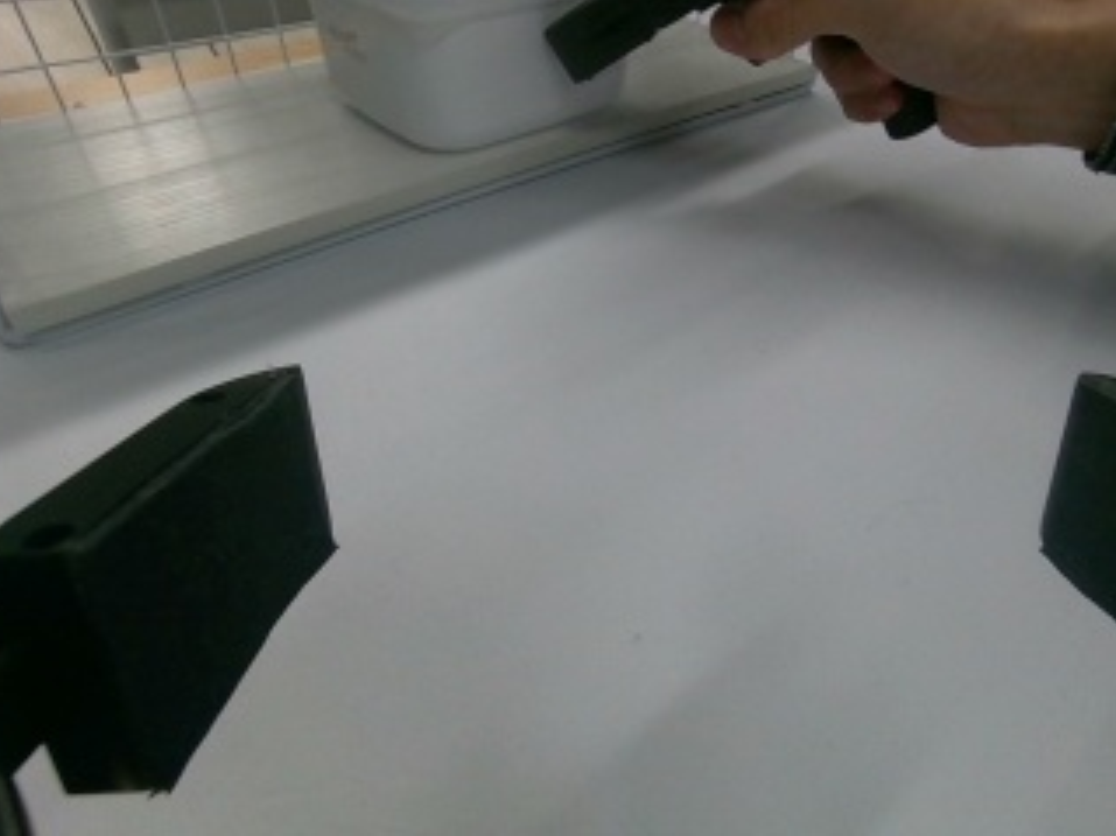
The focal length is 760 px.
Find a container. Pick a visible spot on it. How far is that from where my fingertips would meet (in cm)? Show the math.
Where the fingertips would meet: at (701, 430), depth: about 11.2 cm
Container: at (446, 68), depth: about 29.6 cm
Forward = object depth - fingertip depth = 29.6 - 11.2 = 18.4 cm
Right of the fingertips: about -8.3 cm
Down from the fingertips: about -13.8 cm
Distance = sqrt(forward^2 + right^2 + down^2) = sqrt(18.4^2 + (-8.3)^2 + (-13.8)^2) = 24.5 cm
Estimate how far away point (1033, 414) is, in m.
0.240
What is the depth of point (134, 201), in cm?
28.2
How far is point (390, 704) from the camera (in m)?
0.161
